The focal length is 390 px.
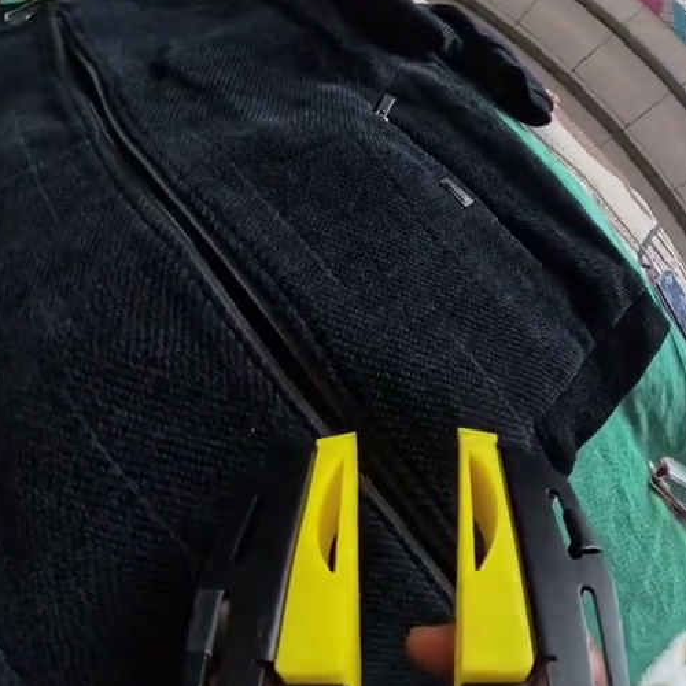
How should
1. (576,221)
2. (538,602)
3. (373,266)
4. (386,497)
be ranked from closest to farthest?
1. (538,602)
2. (386,497)
3. (373,266)
4. (576,221)

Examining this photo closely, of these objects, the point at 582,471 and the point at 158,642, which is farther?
the point at 582,471

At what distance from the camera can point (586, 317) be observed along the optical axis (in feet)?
0.822

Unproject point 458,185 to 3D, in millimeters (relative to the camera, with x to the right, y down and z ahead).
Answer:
(77, -115, 264)

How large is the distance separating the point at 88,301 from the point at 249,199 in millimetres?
90

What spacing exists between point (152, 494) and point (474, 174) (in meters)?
0.289

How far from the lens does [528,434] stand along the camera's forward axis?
0.637ft

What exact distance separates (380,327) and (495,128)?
225 millimetres

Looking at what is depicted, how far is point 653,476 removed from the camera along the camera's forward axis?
0.814 feet

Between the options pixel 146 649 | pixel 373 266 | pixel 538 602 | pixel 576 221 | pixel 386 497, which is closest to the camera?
pixel 538 602

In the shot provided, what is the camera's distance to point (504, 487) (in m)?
0.084

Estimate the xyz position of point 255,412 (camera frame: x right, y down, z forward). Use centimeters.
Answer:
(-3.6, 2.7, 15.4)

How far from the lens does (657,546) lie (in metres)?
0.217

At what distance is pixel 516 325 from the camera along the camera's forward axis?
22.4 cm

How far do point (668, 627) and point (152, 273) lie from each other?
17.31 inches

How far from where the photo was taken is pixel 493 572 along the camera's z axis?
6.2 centimetres

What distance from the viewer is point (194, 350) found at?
15.5 cm

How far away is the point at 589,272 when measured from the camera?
257 millimetres

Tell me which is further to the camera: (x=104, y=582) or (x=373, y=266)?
(x=373, y=266)

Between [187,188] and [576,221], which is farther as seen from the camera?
[576,221]

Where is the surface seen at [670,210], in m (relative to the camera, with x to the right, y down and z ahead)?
(0.855, -0.434, 0.810)

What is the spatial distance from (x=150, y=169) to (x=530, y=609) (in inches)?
9.26

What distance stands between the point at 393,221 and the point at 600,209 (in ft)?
1.059
